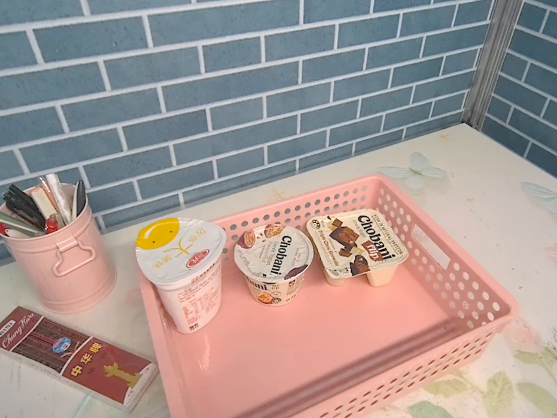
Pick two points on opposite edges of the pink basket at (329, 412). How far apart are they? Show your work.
True span ≈ 33.1 cm
Opposite edges: (163, 382), (450, 236)
Span in pixels = √((450 − 163)² + (382 − 236)²) = 322 px
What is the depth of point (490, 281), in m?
0.416
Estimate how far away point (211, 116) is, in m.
0.597
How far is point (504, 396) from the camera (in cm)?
42.1
